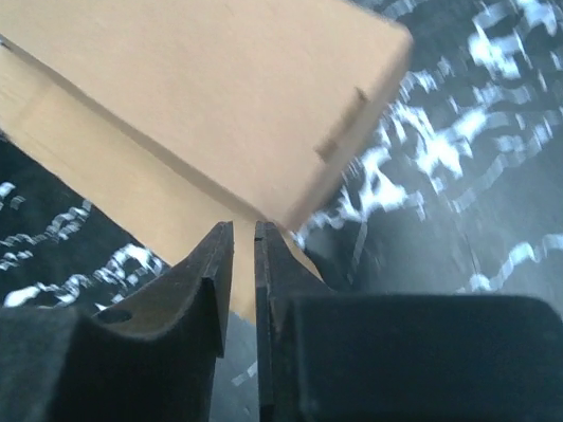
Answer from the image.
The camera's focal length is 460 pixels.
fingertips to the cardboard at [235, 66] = 3.1 inches
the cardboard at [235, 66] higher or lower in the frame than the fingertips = higher
